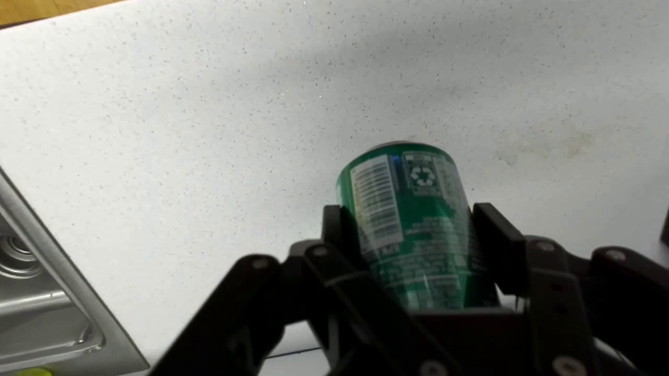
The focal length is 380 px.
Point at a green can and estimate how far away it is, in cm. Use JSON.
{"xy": [413, 219], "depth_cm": 13.6}
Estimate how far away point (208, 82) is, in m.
0.461
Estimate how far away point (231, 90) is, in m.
0.467
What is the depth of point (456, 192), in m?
0.149
